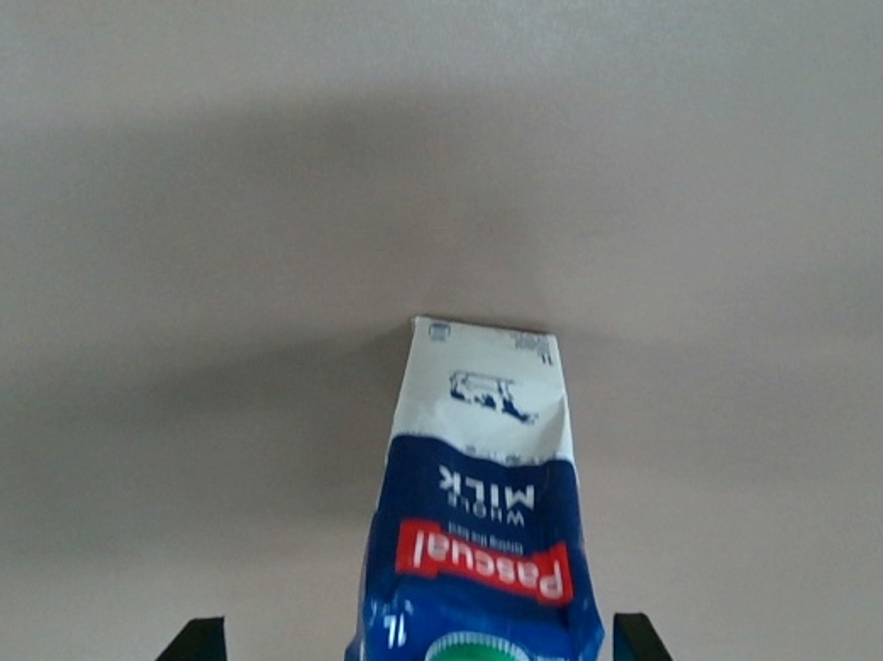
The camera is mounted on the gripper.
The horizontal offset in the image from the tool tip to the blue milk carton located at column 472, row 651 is 13 millimetres to the right.
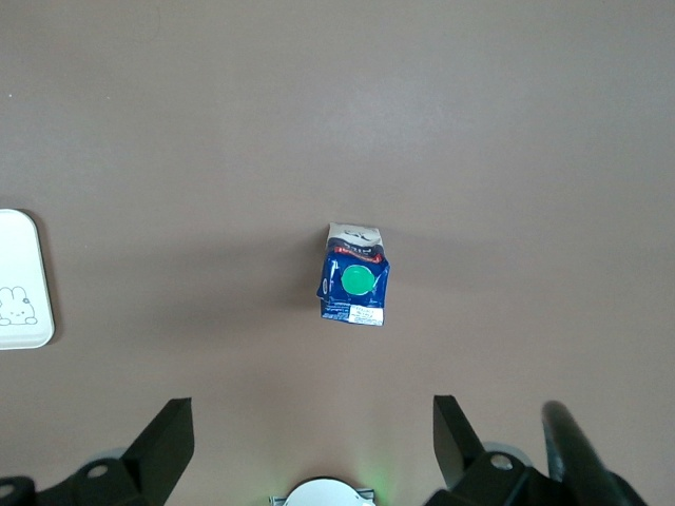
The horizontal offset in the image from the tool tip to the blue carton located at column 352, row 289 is 27 millimetres to the right.
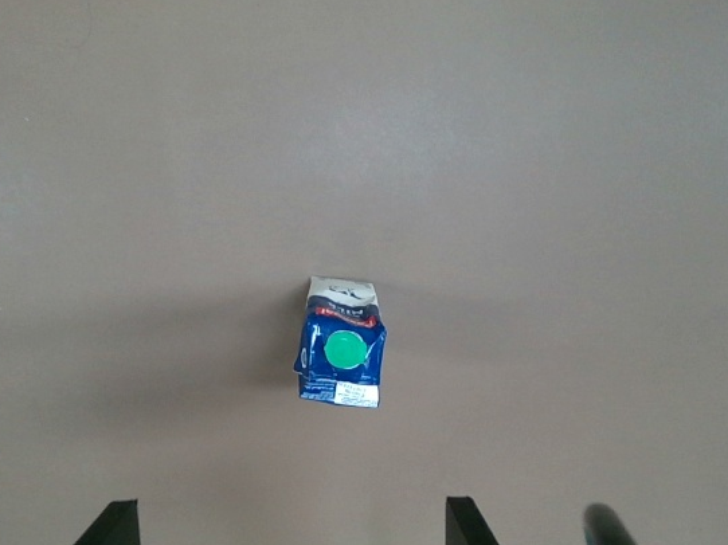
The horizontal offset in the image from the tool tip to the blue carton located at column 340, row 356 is 25 millimetres to the right.
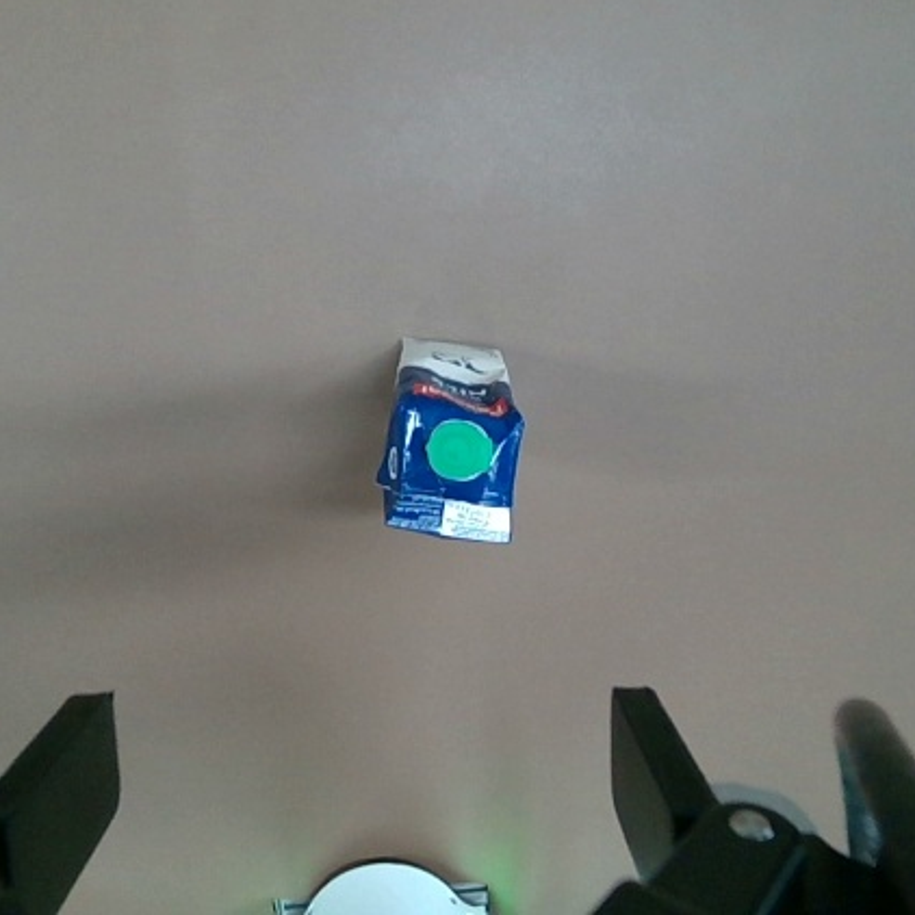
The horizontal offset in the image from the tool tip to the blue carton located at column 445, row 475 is 28 millimetres to the right.
